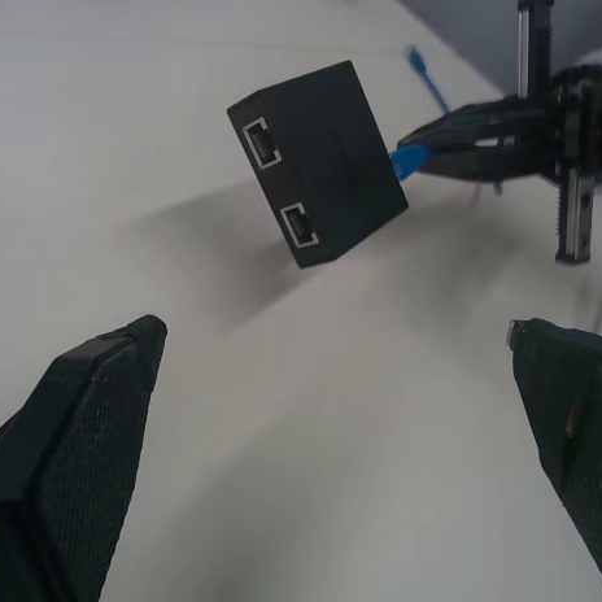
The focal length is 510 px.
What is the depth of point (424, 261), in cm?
29.3
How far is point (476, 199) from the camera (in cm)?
37.7
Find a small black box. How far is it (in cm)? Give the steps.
Pixel: (309, 134)
Edge pixels: (287, 82), (353, 246)
Span in pixels = sqrt((353 - 287)^2 + (246 - 82)^2) = 177 px
True span: about 6.1 cm
Depth = focal length * true span / span in pixels = 510 * 6.1 / 177 = 17.6 cm
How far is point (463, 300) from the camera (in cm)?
28.7
